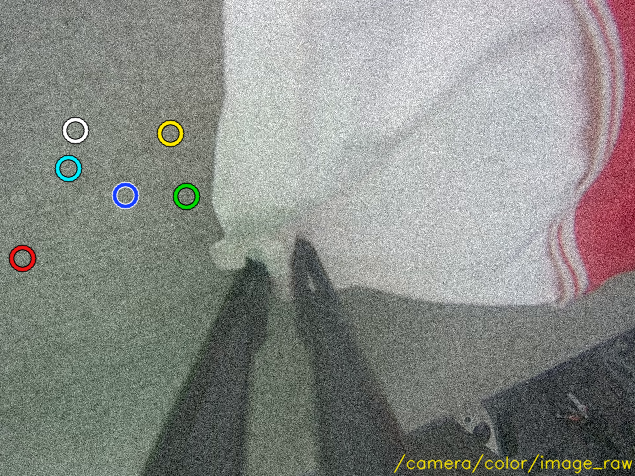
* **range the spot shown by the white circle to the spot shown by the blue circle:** 2.0 centimeters
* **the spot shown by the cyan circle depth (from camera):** 7.6 centimeters
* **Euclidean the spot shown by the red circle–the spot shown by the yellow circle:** 5.1 centimeters
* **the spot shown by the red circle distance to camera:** 7.7 centimeters
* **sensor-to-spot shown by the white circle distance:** 7.4 centimeters
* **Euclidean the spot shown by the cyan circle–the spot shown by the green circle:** 2.9 centimeters
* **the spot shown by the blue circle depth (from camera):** 8.2 centimeters
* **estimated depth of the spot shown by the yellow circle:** 8.3 centimeters
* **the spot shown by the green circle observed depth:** 8.9 centimeters
